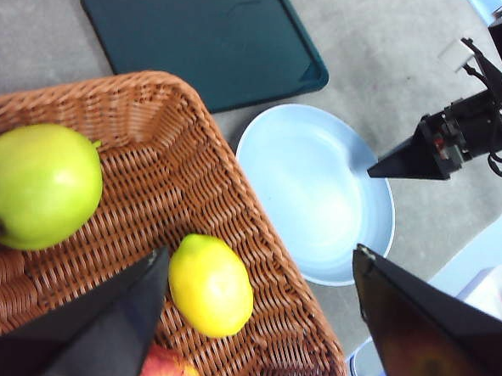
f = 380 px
<question>Find a flat black tray and give the pixel.</question>
<answer>x=205, y=40</answer>
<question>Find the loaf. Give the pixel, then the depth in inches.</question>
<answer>Can't see any loaf.</answer>
